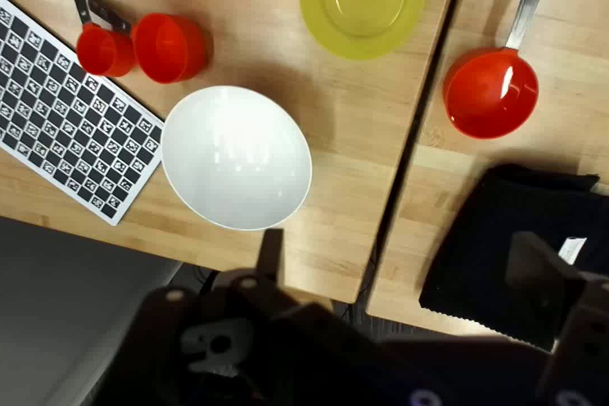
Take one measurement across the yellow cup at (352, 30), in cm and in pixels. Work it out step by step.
True size ≈ 10.9 cm
Edge pixels: (308, 30), (413, 30)
Size in pixels = 413 − 308 = 105 px
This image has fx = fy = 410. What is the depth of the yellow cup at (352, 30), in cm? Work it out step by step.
Depth = focal length × true size ÷ size in pixels = 410 × 10.9 ÷ 105 = 42.6 cm
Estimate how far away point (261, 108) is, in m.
0.465
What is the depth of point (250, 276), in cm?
12.0
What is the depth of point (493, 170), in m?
0.485
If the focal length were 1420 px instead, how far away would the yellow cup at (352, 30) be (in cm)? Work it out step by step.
Depth = focal length × true size ÷ size in pixels = 1420 × 10.9 ÷ 105 = 147.4 cm
